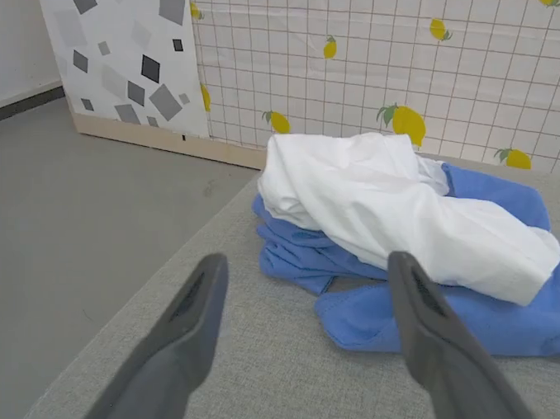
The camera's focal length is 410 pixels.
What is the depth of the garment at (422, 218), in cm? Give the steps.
Physical span ≈ 19.1 cm
Edges: (270, 140), (545, 281)
Apparent span = √((545 - 270)² + (281 - 140)²) = 309 px
Distance from the camera = focal length × physical span / apparent span = 410 × 19.1 / 309 = 25.3 cm
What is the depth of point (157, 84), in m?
1.187
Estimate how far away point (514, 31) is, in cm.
78.4
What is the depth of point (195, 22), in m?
1.030
